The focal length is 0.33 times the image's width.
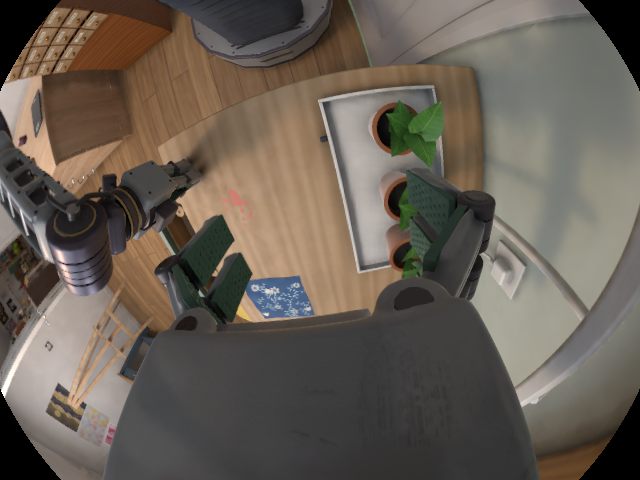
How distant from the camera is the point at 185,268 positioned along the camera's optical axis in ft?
0.296

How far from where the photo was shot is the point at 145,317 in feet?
6.394

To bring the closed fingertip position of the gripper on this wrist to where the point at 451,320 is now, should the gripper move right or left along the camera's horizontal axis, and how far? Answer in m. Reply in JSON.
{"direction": "right", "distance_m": 0.023}

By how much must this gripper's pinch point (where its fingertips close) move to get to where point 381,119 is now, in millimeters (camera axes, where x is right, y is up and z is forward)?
(81, 149, 109)

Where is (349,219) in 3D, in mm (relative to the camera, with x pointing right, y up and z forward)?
(49, 34, 354)

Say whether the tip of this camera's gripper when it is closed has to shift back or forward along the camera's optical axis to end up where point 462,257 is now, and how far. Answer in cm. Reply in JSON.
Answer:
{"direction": "back", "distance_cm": 7.9}

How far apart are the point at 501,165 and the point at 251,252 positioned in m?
0.503

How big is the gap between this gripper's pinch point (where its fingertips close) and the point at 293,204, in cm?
24.4

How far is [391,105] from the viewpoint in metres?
0.213

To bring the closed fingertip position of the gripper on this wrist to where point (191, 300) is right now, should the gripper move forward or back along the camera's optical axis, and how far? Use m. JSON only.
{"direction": "back", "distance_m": 0.069}

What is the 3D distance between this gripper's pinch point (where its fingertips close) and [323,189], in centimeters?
23.1

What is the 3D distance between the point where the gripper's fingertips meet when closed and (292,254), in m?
0.297

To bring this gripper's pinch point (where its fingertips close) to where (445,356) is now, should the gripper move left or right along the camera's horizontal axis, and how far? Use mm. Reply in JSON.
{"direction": "right", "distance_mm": 20}

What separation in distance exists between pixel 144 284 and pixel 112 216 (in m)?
2.192

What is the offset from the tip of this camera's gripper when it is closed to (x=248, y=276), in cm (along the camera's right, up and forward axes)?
(-5.0, -3.3, 1.4)

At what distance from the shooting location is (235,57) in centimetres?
55.3

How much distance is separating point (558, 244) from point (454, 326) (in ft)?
1.074

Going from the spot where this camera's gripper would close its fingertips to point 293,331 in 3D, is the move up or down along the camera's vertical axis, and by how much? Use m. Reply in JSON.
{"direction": "down", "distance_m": 0.025}

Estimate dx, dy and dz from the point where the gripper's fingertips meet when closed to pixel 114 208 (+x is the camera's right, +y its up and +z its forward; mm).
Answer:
(-203, 24, 10)

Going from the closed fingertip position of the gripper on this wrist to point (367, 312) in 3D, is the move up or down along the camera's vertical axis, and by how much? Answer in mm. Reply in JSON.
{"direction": "down", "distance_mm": 23}
